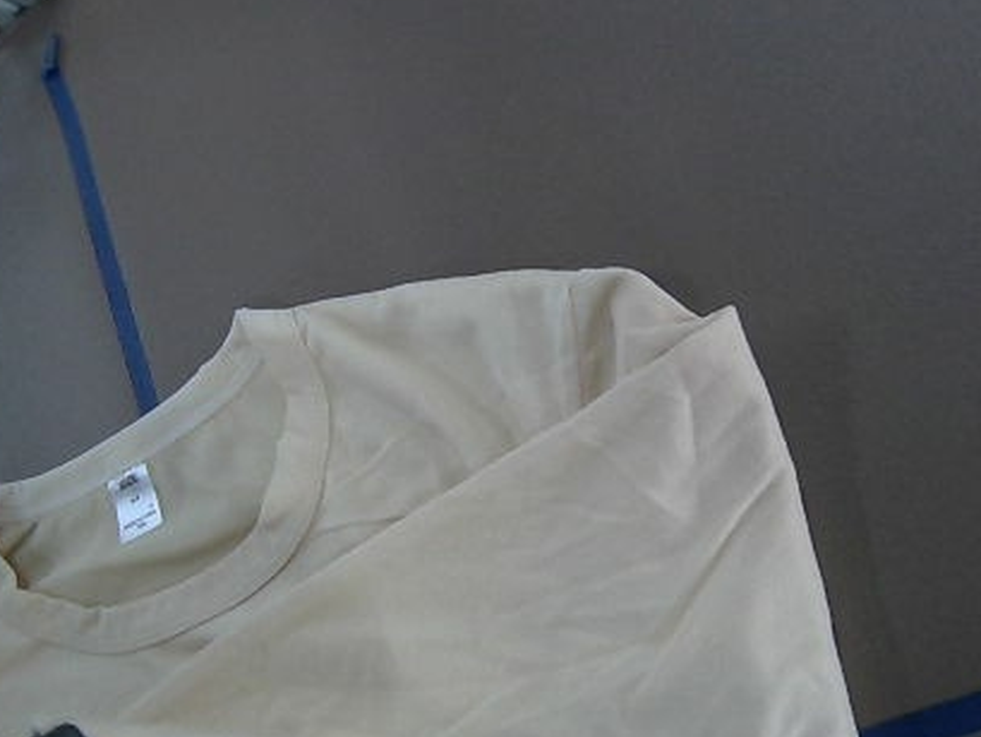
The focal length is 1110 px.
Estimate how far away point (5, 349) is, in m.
0.459
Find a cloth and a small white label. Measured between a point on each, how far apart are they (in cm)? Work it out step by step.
Cloth: at (459, 668), depth: about 34.6 cm
Small white label: at (137, 510), depth: about 41.8 cm
Gap in the image plane: about 13.6 cm
Depth gap = 41.8 - 34.6 = 7.2 cm
Straight-line distance = sqrt(gap in the image plane^2 + depth gap^2) = sqrt(13.6^2 + 7.2^2) = 15.4 cm
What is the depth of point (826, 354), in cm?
31.4
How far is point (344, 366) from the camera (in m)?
0.378
